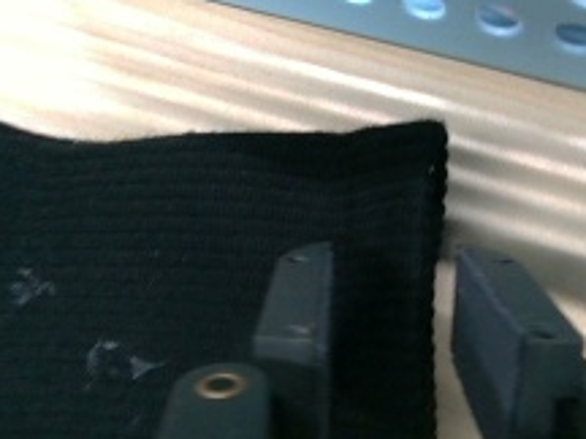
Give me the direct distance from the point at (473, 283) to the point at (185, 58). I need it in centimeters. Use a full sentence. The distance of the point at (473, 283) from the point at (185, 58) is about 10.1cm.
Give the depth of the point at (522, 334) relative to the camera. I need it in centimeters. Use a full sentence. Measured from the camera, the point at (522, 334) is 6.9cm away.
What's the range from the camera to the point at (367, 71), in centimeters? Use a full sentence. From the viewpoint of this photo, the point at (367, 71) is 14.2cm away.
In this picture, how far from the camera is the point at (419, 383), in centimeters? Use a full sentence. Seen from the camera, the point at (419, 383) lies at a depth of 9.5cm.
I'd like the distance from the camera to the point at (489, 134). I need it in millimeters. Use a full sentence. The camera sees the point at (489, 134) at a depth of 131mm.
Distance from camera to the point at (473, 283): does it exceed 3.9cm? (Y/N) Y
